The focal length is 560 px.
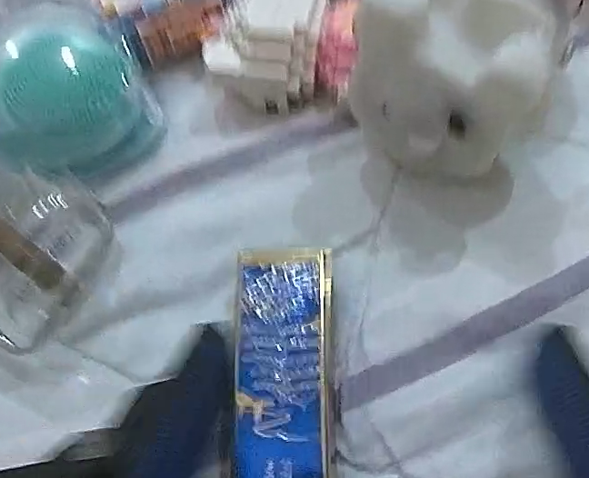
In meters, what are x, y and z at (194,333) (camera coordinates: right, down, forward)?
(-0.022, 0.020, 0.119)

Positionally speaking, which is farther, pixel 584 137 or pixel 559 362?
pixel 584 137

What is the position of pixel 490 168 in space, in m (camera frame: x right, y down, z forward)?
(0.051, -0.018, 0.139)

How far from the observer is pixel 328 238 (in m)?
0.136

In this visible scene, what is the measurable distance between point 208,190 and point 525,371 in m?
0.091

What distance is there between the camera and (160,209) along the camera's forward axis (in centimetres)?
14.6

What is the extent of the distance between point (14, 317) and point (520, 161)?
14.0 cm

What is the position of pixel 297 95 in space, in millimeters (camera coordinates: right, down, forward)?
(0, -39, 152)

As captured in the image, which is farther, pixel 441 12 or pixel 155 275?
pixel 155 275

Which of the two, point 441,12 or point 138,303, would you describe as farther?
point 138,303

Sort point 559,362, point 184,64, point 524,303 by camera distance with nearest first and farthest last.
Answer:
point 559,362 < point 524,303 < point 184,64

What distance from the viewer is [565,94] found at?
0.147 metres

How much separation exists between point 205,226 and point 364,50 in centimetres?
5.9

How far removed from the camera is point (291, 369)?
0.365ft

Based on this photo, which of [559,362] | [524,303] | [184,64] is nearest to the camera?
[559,362]

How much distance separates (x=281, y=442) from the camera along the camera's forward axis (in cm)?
10.4

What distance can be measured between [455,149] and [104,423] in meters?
0.105

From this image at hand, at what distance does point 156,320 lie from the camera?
13.2 centimetres

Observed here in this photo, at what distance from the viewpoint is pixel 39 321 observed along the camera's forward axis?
0.132 metres

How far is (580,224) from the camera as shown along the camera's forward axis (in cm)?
12.8

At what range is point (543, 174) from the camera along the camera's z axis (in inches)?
5.35

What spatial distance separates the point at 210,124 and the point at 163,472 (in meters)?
0.101

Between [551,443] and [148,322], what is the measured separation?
3.78 inches
